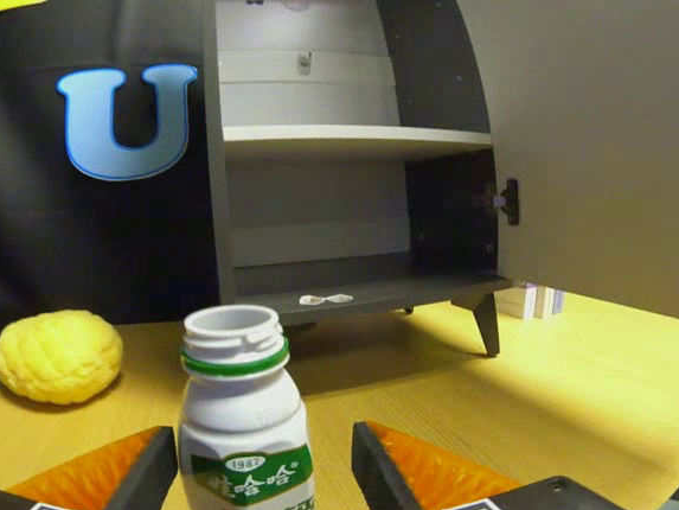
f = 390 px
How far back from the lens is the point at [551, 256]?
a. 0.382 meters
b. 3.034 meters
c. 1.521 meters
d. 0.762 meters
a
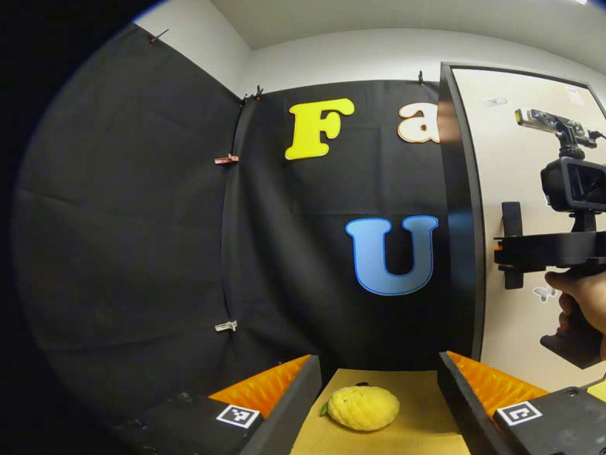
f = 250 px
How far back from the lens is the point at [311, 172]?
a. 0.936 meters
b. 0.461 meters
a
